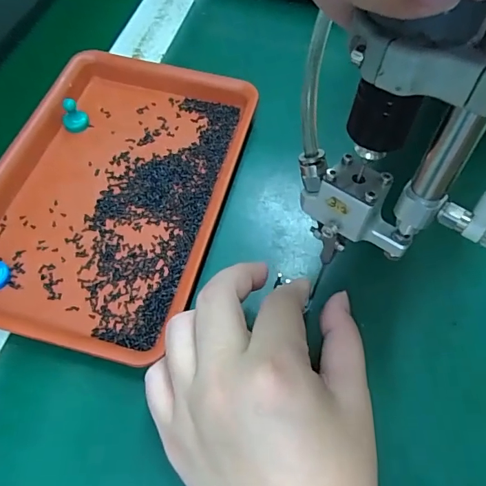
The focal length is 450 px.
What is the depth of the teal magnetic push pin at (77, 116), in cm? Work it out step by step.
Opposite edges: (72, 99), (72, 133)
Actual span ~ 2.6 cm
Span in the image = 133 - 99 = 34 px
Distance from the camera = focal length * actual span / span in the image = 450 * 2.6 / 34 = 34.4 cm
